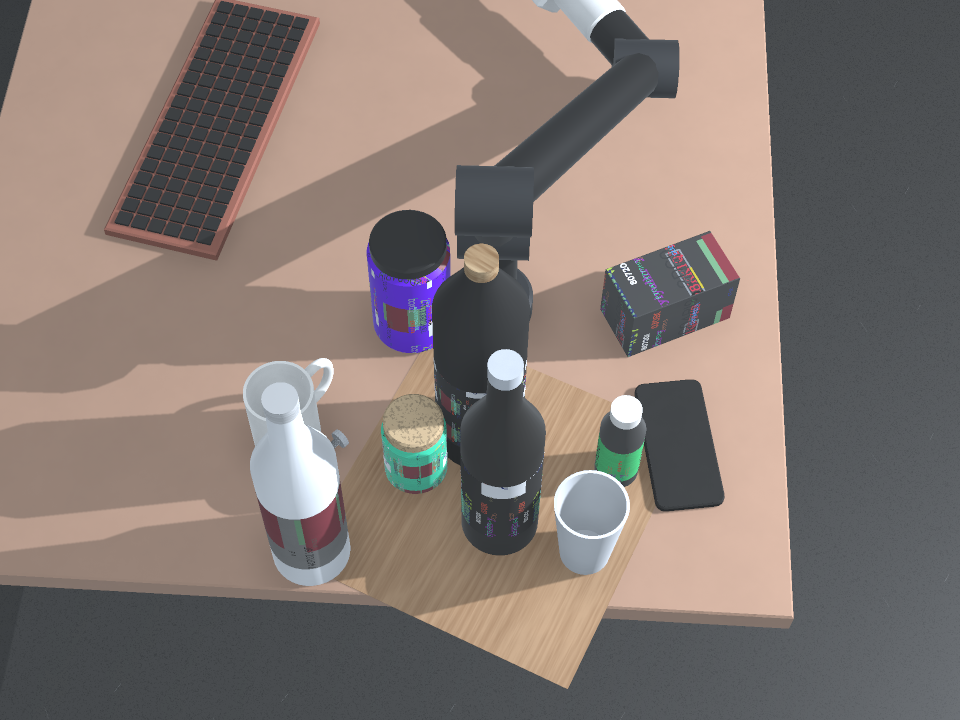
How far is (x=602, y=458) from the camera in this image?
153.6cm

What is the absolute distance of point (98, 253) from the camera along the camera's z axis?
1.715 m

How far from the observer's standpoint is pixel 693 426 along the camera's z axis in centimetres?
159.9

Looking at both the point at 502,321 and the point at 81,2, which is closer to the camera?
the point at 502,321

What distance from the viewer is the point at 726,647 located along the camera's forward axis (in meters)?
2.336

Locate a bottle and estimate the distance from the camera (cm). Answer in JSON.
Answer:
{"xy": [501, 461], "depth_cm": 136.9}

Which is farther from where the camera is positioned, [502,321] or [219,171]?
[219,171]

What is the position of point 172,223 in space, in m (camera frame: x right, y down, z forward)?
(-0.336, -0.149, 1.716)

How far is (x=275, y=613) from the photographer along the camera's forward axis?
2359mm

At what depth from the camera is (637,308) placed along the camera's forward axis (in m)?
1.591

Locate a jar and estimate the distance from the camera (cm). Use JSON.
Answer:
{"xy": [406, 277], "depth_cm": 152.9}

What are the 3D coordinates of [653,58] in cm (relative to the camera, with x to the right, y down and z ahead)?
(19.2, -33.3, 173.5)

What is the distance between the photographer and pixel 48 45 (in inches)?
73.59

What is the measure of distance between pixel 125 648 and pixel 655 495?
1.081m

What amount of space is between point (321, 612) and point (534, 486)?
39.53 inches

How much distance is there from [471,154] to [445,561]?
1.649ft

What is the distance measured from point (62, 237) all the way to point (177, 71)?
0.855 feet

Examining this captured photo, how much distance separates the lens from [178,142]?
5.819 feet

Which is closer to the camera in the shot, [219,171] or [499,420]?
[499,420]
